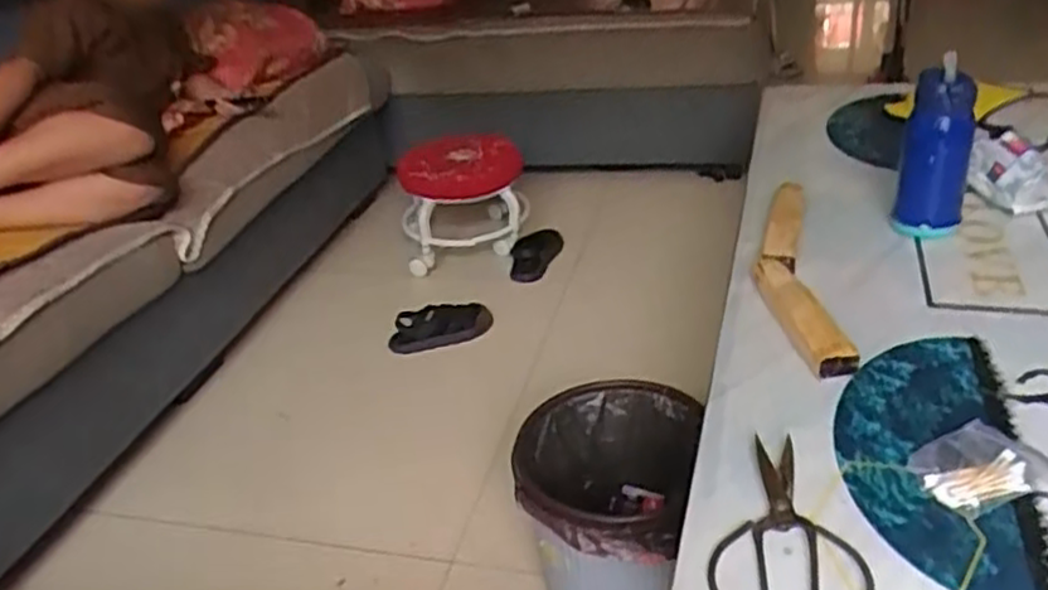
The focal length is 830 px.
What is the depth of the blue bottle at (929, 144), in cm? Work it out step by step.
Edge pixels: (954, 50), (922, 238)
True size ≈ 23.8 cm
Size in pixels = √((954 − 922)² + (238 − 50)²) = 191 px
Distance = focal length × true size / size in pixels = 830 × 23.8 / 191 = 103.4 cm
